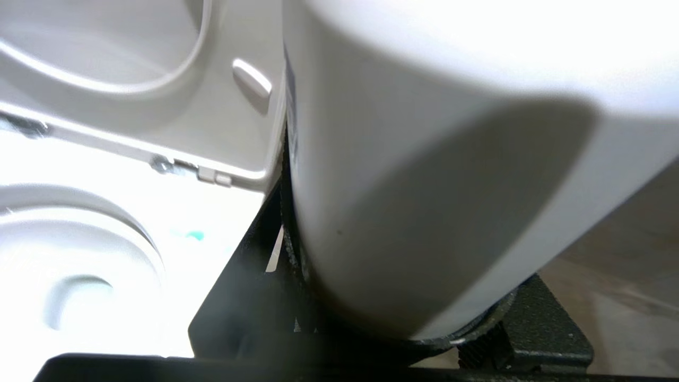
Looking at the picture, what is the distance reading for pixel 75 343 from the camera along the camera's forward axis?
46.1 cm

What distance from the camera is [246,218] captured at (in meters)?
0.42

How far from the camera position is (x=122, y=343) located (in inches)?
18.06

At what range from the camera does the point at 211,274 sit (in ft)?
1.27
